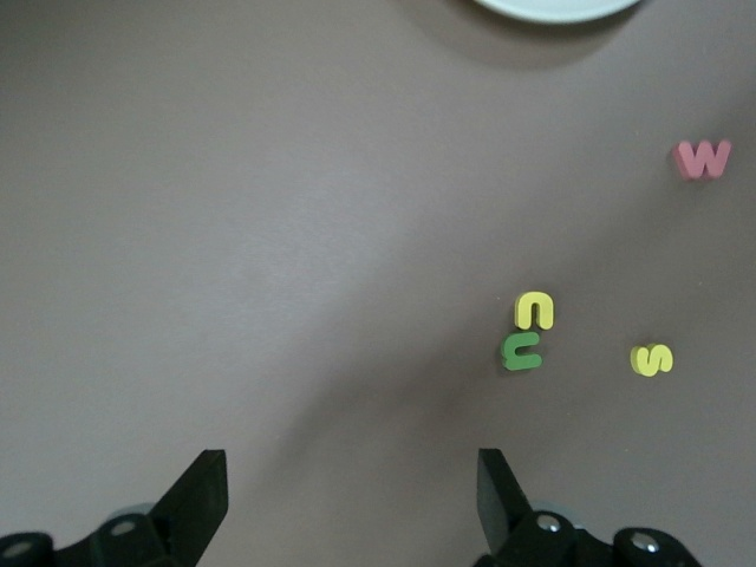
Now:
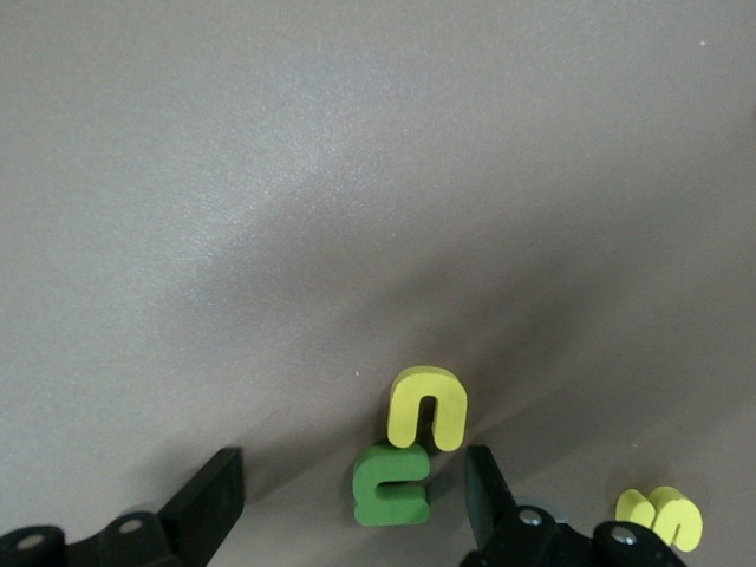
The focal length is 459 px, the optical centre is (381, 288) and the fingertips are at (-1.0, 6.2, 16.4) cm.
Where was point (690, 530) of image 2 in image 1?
[667, 360]
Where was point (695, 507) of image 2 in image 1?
[668, 348]
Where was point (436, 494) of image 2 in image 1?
[542, 354]
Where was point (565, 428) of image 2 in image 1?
[600, 317]
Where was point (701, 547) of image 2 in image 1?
[673, 369]
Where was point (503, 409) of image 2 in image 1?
[570, 309]
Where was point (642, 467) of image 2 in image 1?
[639, 334]
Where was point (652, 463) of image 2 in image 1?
[644, 331]
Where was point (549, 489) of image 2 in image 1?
[596, 349]
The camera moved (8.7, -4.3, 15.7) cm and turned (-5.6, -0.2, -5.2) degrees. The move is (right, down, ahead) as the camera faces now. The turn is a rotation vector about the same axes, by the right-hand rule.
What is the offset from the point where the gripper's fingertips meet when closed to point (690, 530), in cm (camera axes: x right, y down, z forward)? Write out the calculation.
Match in image 1: (667, 360)
Lens distortion: small
Without the rotation = (667, 360) rotated by (5.6, 0.2, 5.2) degrees = (660, 340)
Disparity in y = 340 − 530 = -190 px
Pixels from centre = 340 − 288 = 52 px
Depth = (focal length × move down − pixels from centre × move ahead) ÷ disparity = (459 × (-4.3) − 52 × 15.7) ÷ (-190) = (-1973.7 − 816.4) ÷ (-190) = -2790.1 ÷ (-190) = 14.7 cm
Right of the camera = (x − centre x) × depth ÷ focal length = (690 − 381) × 14.7 ÷ 459 = 9.9 cm
Down from the camera = (y − centre y) × depth ÷ focal length = (530 − 288) × 14.7 ÷ 459 = 7.8 cm
Offset = (right, down, depth) − fingertips = (9.9, 7.8, 14.7) − (-1.0, 6.2, 16.4) = (10.9, 1.6, -1.7) cm
Between the fingers? no
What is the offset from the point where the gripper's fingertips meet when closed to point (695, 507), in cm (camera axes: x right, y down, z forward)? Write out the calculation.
Match in image 1: (668, 348)
Lens distortion: small
Without the rotation = (668, 348) rotated by (5.6, 0.2, 5.2) degrees = (663, 328)
Disparity in y = 328 − 507 = -179 px
Pixels from centre = 328 − 288 = 40 px
Depth = (focal length × move down − pixels from centre × move ahead) ÷ disparity = (459 × (-4.3) − 40 × 15.7) ÷ (-179) = (-1973.7 − 628) ÷ (-179) = -2601.7 ÷ (-179) = 14.5 cm
Right of the camera = (x − centre x) × depth ÷ focal length = (695 − 381) × 14.5 ÷ 459 = 9.9 cm
Down from the camera = (y − centre y) × depth ÷ focal length = (507 − 288) × 14.5 ÷ 459 = 6.9 cm
Offset = (right, down, depth) − fingertips = (9.9, 6.9, 14.5) − (-1.0, 6.2, 16.4) = (10.9, 0.7, -1.9) cm
Between the fingers? no
